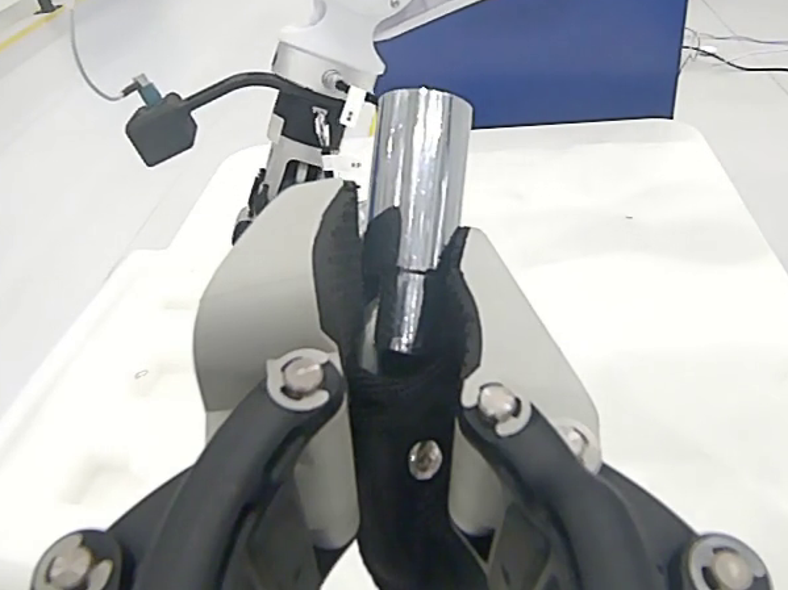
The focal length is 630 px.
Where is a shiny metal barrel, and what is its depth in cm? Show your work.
Pixel: (418, 176)
Opposite edges: (399, 349), (427, 88)
Span in pixels = sqrt((427 - 399)^2 + (349 - 88)^2) = 262 px
True span ≈ 5.5 cm
Distance from the camera = focal length * true span / span in pixels = 630 * 5.5 / 262 = 13.2 cm
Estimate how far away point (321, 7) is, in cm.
41.2
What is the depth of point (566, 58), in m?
0.79
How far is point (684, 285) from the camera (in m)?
0.53
